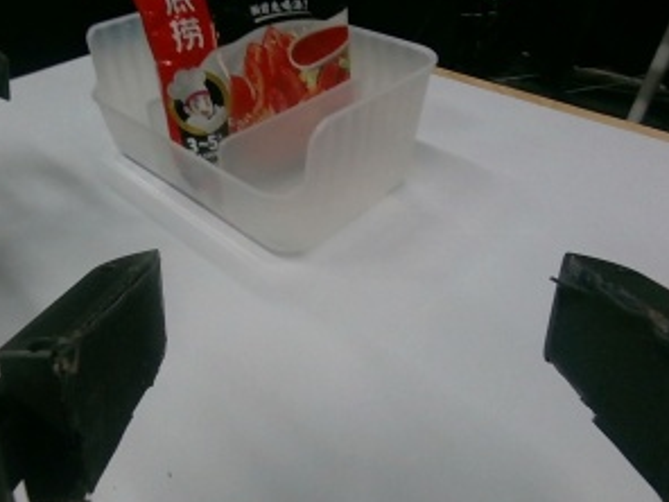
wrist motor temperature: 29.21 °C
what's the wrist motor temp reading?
29.21 °C
Which lies at a shorter distance from the camera: the point at (457, 371) or the point at (636, 109)?
the point at (457, 371)
Depth check: which is nearer the camera, the point at (570, 231) or the container at pixel (360, 134)?
the container at pixel (360, 134)
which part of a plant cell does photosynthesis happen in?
the chloroplast
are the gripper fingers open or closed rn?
open
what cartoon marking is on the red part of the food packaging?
a face in a chef's hat
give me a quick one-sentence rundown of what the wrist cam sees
A translucent plastic bin holding a red and black food packet sits on a white tabletop, with two dark gripper fingers in the foreground.
